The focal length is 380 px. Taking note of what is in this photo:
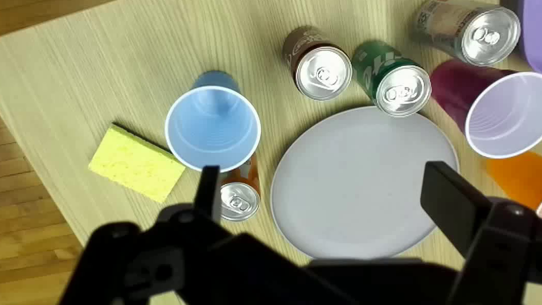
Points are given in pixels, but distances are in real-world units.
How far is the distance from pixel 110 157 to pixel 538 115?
486 mm

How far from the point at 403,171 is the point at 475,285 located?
47.6cm

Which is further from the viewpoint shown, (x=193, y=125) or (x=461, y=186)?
(x=193, y=125)

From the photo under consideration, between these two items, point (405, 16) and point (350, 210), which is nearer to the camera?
point (405, 16)

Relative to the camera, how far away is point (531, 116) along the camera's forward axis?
1.330ft

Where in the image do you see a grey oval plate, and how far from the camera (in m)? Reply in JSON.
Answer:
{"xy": [366, 181], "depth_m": 0.542}

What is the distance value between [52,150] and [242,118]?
0.269 metres

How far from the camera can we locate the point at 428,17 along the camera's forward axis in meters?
0.417

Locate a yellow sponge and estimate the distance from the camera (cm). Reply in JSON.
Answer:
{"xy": [137, 162], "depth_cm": 48.1}

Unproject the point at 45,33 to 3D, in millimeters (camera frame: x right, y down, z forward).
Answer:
(-262, -138, 422)

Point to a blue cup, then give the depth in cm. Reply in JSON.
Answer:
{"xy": [213, 127], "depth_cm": 45.1}

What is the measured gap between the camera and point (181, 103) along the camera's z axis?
0.374m

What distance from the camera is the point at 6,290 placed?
1.665m

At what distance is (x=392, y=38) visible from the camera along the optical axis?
0.456 metres

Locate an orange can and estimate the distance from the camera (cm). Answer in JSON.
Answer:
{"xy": [239, 201], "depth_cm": 41.3}

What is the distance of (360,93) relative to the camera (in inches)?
19.15

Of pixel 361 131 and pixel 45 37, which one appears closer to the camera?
pixel 45 37

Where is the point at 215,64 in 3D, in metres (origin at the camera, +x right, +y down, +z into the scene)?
(-0.068, -0.108, 0.452)

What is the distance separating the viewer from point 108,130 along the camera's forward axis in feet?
1.506

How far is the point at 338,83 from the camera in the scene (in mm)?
354

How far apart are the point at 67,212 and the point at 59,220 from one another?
3.870ft
